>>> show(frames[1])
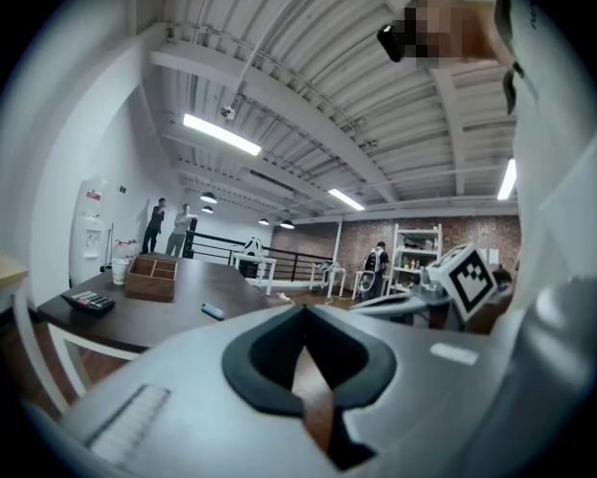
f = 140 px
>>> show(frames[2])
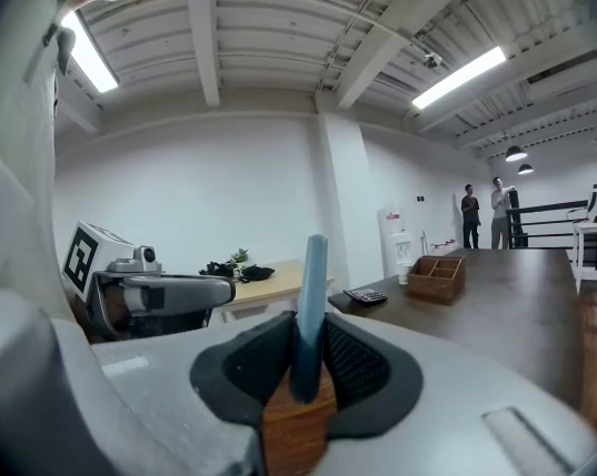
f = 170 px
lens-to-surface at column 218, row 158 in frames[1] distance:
3.27 metres
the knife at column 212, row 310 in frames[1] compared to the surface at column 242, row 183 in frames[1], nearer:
The knife at column 212, row 310 in frames[1]
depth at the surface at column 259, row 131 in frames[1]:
2.23 metres
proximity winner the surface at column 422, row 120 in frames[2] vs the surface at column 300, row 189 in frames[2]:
The surface at column 300, row 189 in frames[2]
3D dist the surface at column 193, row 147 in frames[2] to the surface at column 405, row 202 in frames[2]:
3.04 metres
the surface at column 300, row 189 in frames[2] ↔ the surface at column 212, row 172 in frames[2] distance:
1.01 metres
